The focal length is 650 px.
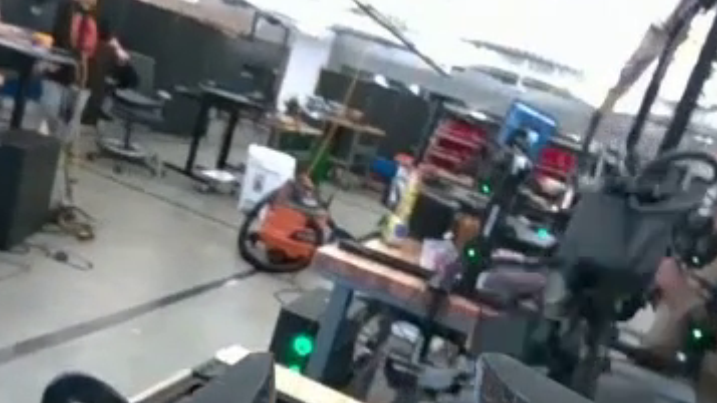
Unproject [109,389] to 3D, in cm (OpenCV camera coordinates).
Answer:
(-26.1, 19.7, 65.1)

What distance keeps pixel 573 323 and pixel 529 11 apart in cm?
485.0

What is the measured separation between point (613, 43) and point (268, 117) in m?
2.612

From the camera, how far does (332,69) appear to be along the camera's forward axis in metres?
5.176

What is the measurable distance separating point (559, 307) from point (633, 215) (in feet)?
0.265

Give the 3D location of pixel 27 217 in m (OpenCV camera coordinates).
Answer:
(-1.807, 0.087, 3.452)

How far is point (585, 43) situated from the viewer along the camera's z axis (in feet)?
16.131

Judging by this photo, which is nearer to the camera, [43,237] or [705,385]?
[705,385]

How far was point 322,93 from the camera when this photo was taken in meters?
5.184

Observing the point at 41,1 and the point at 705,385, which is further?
the point at 41,1

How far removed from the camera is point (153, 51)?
5.309 m

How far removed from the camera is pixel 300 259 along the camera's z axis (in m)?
4.519

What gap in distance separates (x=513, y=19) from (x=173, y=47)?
2636 mm

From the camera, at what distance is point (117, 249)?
3896 millimetres

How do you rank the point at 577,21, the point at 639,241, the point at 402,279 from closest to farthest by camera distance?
the point at 639,241 < the point at 402,279 < the point at 577,21

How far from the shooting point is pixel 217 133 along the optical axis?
5622 mm

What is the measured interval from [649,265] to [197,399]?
1.344ft

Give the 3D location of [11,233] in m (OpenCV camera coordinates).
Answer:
(-1.825, 0.168, 3.312)

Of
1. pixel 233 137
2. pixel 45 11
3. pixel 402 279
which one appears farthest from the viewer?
pixel 233 137

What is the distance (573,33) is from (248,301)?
10.061 ft

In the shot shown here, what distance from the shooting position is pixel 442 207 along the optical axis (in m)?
2.284

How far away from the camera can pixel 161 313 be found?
10.418 ft

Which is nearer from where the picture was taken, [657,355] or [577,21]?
[657,355]
